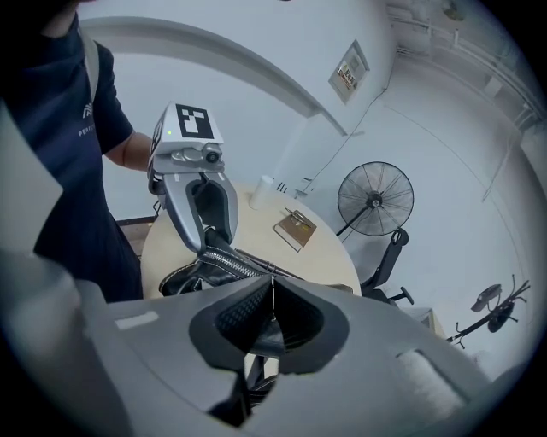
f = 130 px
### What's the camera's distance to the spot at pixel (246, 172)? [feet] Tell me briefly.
The camera is 4.1 feet from the spot at pixel (246, 172).

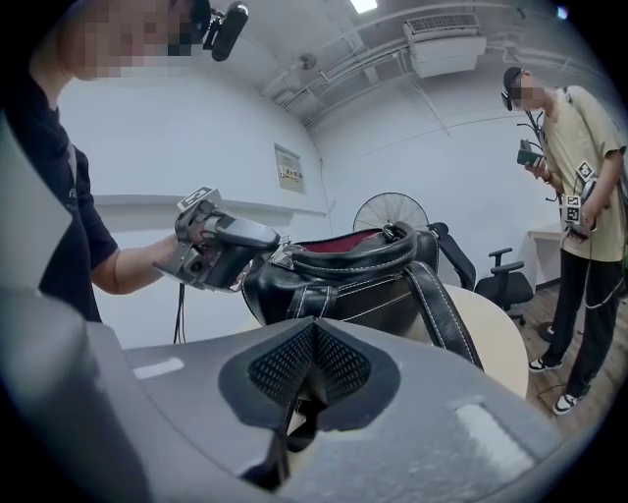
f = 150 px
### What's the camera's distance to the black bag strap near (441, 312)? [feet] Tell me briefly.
The camera is 0.3 feet from the black bag strap near (441, 312).

